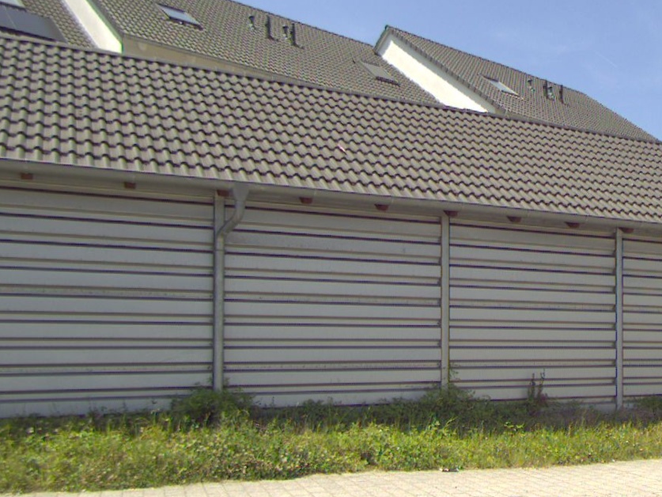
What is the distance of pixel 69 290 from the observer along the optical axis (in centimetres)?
834

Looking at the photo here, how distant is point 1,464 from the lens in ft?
22.2

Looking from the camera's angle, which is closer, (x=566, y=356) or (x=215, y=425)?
(x=215, y=425)

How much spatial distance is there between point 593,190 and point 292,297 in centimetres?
464

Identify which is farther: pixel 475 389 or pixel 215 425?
pixel 475 389

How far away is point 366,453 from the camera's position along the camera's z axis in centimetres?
785

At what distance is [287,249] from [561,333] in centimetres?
388

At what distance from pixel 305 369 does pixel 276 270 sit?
114cm

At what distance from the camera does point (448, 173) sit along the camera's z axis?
1010 cm

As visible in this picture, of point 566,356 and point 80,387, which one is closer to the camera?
point 80,387

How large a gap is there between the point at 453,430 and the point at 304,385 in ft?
5.90

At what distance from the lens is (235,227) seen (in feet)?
29.3

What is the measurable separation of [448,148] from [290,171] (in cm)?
296

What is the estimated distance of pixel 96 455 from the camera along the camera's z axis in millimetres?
7078

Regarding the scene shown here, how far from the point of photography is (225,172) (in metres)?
8.53

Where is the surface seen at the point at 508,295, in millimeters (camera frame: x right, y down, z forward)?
(2335, 579, 10013)

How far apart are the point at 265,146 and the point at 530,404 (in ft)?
14.9

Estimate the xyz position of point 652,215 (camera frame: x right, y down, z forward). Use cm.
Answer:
(445, -47, 1032)

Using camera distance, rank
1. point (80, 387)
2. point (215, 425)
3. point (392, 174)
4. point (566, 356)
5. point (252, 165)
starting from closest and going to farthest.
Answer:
point (215, 425) → point (80, 387) → point (252, 165) → point (392, 174) → point (566, 356)

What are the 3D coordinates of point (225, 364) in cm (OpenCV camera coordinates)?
(-112, 122, 873)

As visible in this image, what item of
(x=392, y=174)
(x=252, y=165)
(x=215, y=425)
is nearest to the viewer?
(x=215, y=425)

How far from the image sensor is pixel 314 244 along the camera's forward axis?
365 inches

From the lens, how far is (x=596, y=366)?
10277 millimetres
